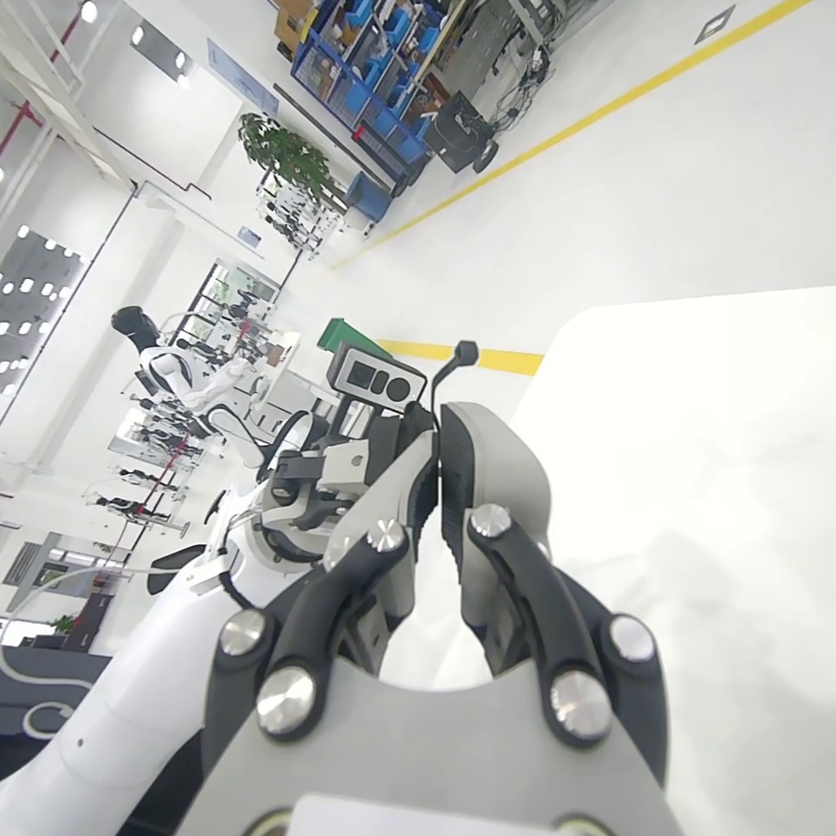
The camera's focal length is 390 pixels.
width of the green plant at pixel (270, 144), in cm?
52.8 cm
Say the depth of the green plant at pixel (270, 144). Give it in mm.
4598 mm
